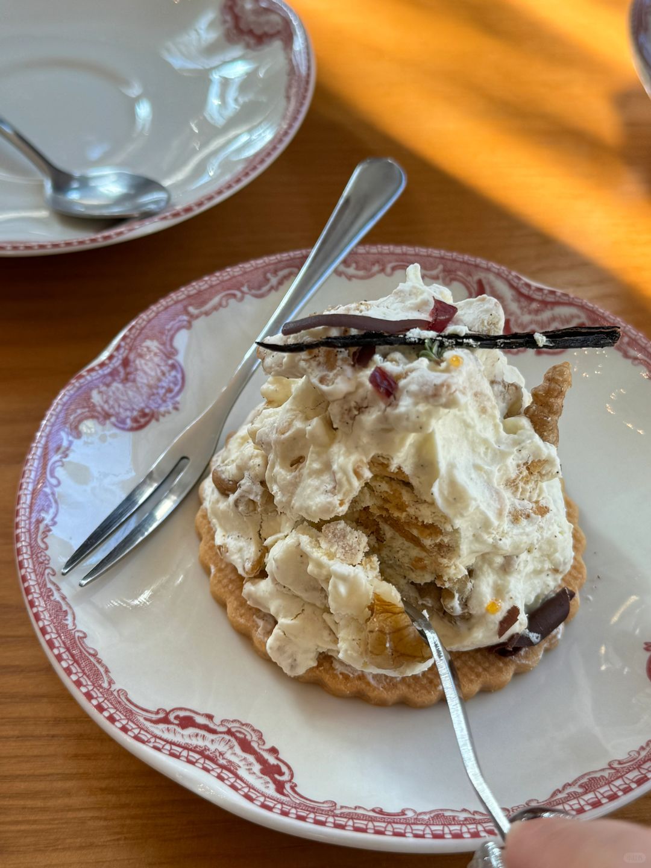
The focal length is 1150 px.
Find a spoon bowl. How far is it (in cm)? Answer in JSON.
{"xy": [106, 194], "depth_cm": 31.7}
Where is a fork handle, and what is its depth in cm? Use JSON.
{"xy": [329, 249], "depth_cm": 29.0}
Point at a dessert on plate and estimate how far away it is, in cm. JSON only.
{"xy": [395, 501], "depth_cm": 22.3}
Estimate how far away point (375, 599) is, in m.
0.220
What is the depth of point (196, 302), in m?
0.285
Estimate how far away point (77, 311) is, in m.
0.309
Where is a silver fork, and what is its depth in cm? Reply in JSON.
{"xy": [210, 422], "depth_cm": 26.6}
